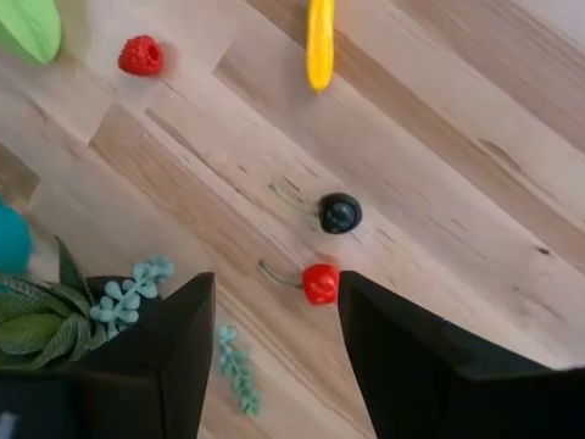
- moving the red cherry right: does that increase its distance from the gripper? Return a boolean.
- True
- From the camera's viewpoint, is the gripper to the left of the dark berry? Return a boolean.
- True
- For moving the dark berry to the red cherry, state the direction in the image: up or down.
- Down.
